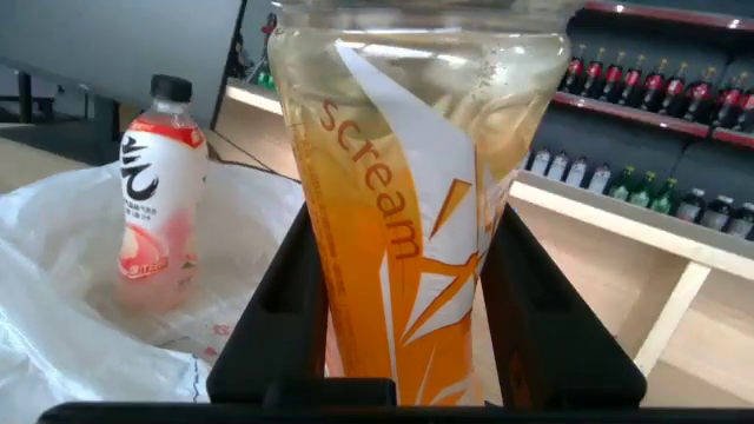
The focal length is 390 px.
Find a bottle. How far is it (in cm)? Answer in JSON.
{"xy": [163, 145], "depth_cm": 30.6}
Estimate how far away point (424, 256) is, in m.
0.082
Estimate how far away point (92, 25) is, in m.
0.661
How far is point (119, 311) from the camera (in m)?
0.343
